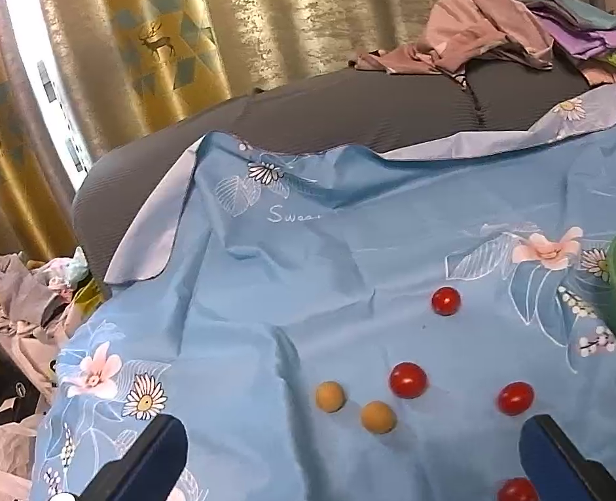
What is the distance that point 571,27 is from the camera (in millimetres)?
577

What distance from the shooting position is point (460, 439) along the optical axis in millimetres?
268

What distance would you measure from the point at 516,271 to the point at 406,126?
1.215 feet

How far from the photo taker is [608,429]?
0.214 meters

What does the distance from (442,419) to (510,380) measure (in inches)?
2.77

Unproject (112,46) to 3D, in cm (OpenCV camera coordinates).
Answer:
(-54.1, -56.5, 89.8)

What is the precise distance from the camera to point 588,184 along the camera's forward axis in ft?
1.653

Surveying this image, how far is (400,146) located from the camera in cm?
65.9

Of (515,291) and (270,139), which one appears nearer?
(515,291)

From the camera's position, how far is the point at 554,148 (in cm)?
61.5

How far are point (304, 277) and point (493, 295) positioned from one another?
0.688ft

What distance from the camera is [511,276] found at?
1.243 ft

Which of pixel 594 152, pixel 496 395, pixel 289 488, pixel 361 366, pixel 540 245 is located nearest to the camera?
pixel 289 488

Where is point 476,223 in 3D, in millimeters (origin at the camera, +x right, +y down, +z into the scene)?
(224, -40, 508)

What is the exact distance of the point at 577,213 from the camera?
451mm

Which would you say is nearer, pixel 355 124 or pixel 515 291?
pixel 515 291

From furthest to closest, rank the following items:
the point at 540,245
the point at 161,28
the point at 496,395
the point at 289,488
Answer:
the point at 161,28 > the point at 540,245 > the point at 496,395 > the point at 289,488

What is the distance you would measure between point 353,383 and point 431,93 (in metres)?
0.542

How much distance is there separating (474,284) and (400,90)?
0.416 meters

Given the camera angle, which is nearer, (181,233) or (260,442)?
(260,442)

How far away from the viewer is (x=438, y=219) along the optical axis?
1.788ft

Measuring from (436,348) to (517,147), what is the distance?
45.5 cm

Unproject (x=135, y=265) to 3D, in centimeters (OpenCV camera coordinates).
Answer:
(-29.8, 1.8, 64.9)
